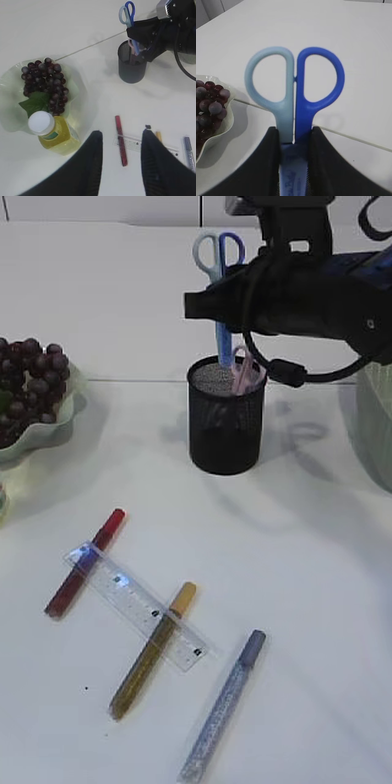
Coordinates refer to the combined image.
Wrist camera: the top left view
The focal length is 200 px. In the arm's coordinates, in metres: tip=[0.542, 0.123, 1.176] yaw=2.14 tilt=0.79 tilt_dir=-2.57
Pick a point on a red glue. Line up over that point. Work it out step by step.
Red glue: pixel (120, 141)
Going straight down, the gripper lands at: (120, 172)
Error right in the picture ≈ 0.000 m
Error up in the picture ≈ 0.075 m
Picture right, in the arm's axes = (cos(yaw), sin(yaw)) = (cos(2.14), sin(2.14)) = (-0.539, 0.842)
Picture up, in the arm's axes = (-sin(yaw), cos(yaw)) = (-0.842, -0.539)
Move = error right * picture right + error up * picture up = 0.000 * (-0.539, 0.842) + 0.075 * (-0.842, -0.539) = (-0.063, -0.040) m
Goal = tip + move = (0.542, 0.123) + (-0.063, -0.040) = (0.479, 0.083) m
Distance to move = sqrt((-0.063)^2 + (-0.040)^2) = 0.075 m
Already lined up (within 0.02 m)? 0.075 >= 0.02, so no
